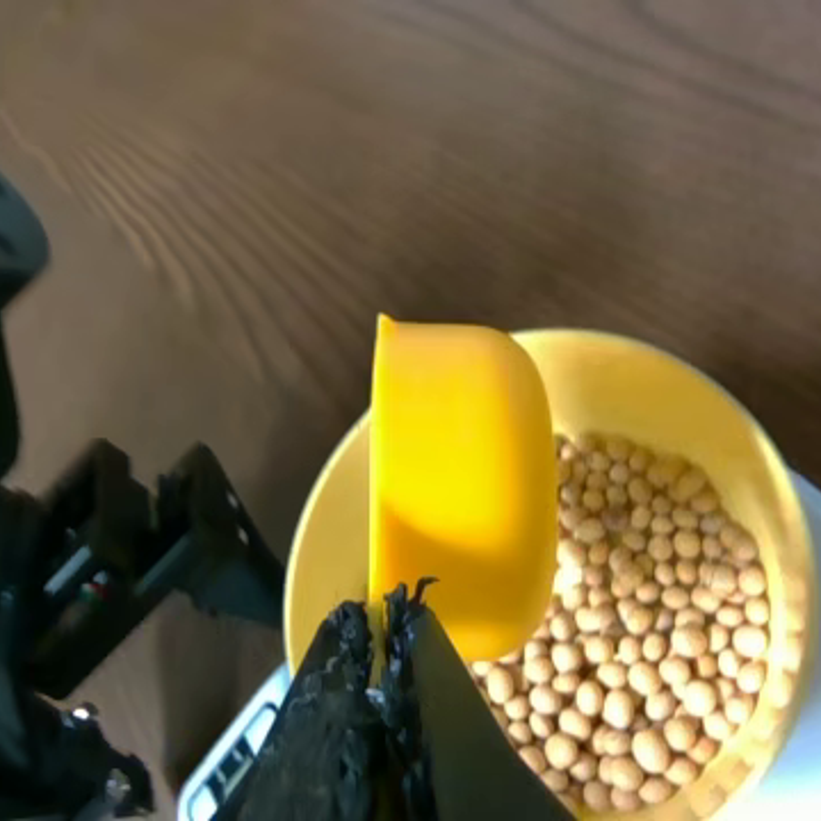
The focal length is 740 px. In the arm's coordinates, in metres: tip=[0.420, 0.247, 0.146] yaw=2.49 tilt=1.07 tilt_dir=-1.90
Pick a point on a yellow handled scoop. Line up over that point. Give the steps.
Yellow handled scoop: pixel (461, 493)
Going straight down, the gripper lands at: (579, 761)
Offset right in the image ~ 0.013 m (measured in the arm's xy plane; from this camera angle, the point appears left of the landing spot)
Offset up in the image ~ 0.026 m
Image right, in the arm's axes = (cos(yaw), sin(yaw)) = (cos(2.49), sin(2.49)) = (-0.795, 0.606)
Image up, in the arm's axes = (-sin(yaw), cos(yaw)) = (-0.606, -0.795)
Move = offset right * image right + offset up * image up = 0.013 * (-0.795, 0.606) + 0.026 * (-0.606, -0.795) = (-0.026, -0.013) m
Target = tip + move = (0.420, 0.247) + (-0.026, -0.013) = (0.394, 0.234) m
Length of the move = sqrt((-0.026)**2 + (-0.013)**2) = 0.029 m
Lined up before the move (within 0.02 m)? 0.029 >= 0.02, so no
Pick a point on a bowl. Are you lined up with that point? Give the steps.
Bowl: pixel (623, 388)
Going straight down, the gripper lands at: (579, 761)
Offset right in the image ~ 0.031 m
Offset up in the image ~ 0.074 m
Image right, in the arm's axes = (cos(yaw), sin(yaw)) = (cos(2.49), sin(2.49)) = (-0.795, 0.606)
Image up, in the arm's axes = (-sin(yaw), cos(yaw)) = (-0.606, -0.795)
Move = offset right * image right + offset up * image up = 0.031 * (-0.795, 0.606) + 0.074 * (-0.606, -0.795) = (-0.069, -0.040) m
Target = tip + move = (0.420, 0.247) + (-0.069, -0.040) = (0.351, 0.207) m
Length of the move = sqrt((-0.069)**2 + (-0.040)**2) = 0.080 m
Lined up (within 0.02 m)? 0.080 >= 0.02, so no
